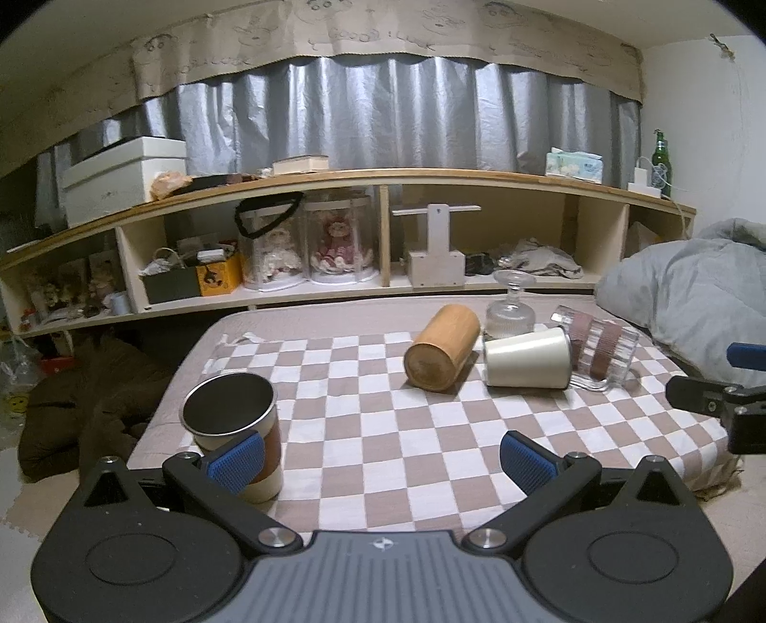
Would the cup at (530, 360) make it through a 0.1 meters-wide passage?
Yes.

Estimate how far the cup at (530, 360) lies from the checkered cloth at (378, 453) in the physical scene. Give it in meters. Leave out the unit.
0.210

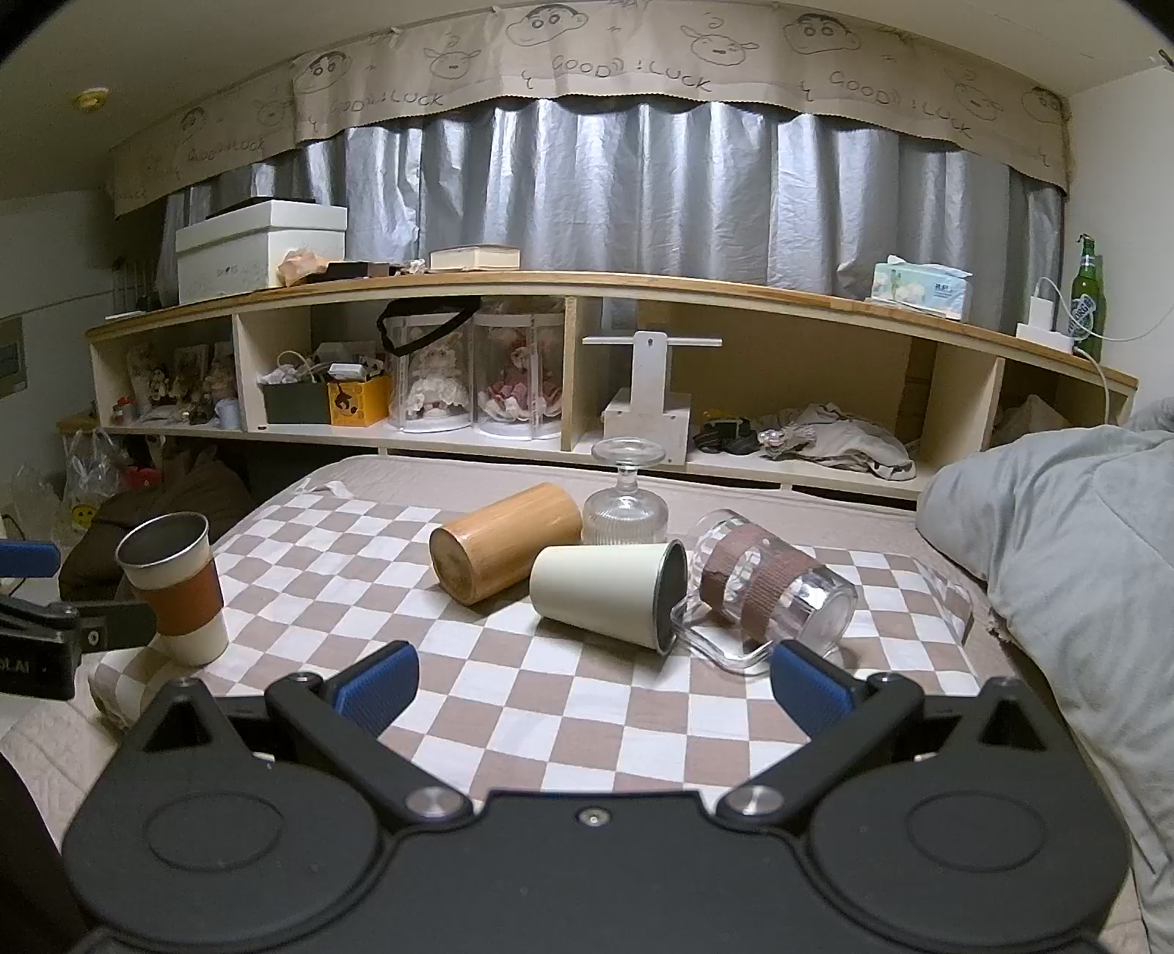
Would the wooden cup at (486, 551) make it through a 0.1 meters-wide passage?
Yes.

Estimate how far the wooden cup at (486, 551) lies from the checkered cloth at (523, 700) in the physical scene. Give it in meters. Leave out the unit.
0.125

